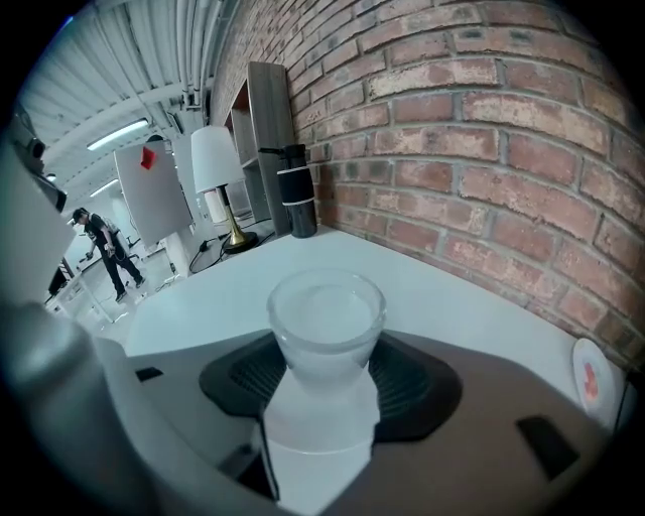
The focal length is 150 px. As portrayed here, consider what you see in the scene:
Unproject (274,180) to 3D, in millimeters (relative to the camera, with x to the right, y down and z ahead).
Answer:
(-167, -247, 457)

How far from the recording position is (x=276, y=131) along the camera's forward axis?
0.39 m

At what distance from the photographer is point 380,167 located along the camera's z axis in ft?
0.91

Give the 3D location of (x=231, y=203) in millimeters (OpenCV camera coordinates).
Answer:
(-735, -414, 1045)

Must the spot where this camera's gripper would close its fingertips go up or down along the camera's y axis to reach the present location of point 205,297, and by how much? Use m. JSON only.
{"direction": "down", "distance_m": 0.033}

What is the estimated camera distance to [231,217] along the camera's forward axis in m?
0.45

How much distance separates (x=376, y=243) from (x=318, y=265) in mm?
160

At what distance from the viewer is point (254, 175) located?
1.988 ft

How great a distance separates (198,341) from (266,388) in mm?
207

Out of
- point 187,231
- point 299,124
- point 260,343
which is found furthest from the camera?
point 187,231

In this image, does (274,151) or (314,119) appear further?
(314,119)

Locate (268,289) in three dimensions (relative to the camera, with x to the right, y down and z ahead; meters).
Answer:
(-0.106, 0.063, 0.270)

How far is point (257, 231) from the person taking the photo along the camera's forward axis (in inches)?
23.32

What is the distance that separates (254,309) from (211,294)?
12.4 centimetres

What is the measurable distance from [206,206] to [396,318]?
1.22 meters

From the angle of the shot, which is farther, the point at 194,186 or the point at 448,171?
the point at 194,186

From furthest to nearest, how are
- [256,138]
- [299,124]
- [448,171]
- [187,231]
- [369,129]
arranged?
[187,231] → [299,124] → [256,138] → [369,129] → [448,171]

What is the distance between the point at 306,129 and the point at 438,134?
1.221 feet

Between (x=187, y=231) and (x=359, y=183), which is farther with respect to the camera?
(x=187, y=231)

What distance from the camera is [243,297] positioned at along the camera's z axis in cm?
25.6

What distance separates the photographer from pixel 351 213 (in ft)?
1.31

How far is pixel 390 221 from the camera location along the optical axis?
31.5 centimetres

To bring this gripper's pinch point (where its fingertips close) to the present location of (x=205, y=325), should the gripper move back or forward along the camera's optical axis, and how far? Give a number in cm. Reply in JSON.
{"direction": "forward", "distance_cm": 9.7}

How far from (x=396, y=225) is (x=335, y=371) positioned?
0.31 m

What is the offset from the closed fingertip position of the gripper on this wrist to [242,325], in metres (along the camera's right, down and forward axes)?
(-0.120, 0.053, 0.099)

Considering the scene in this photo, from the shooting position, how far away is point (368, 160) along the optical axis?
0.959 ft

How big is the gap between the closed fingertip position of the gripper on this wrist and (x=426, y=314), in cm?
17.6
